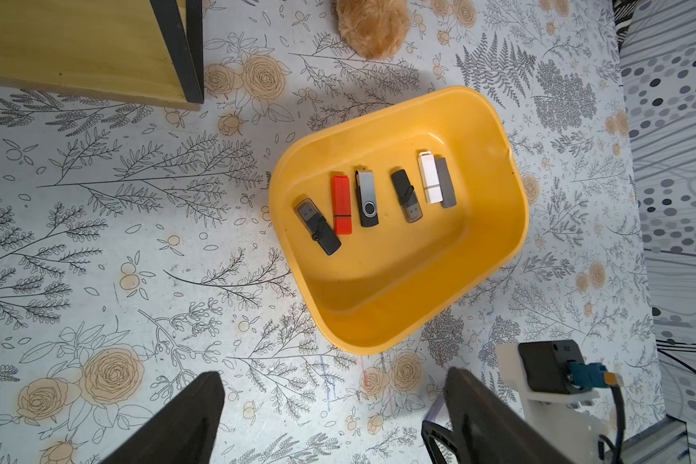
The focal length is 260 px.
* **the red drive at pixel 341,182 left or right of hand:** right
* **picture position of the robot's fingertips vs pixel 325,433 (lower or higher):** higher
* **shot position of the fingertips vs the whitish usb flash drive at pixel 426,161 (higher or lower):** lower
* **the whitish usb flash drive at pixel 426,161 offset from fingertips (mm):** right 112; up 21; forward 236
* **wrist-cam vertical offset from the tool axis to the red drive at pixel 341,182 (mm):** up 12
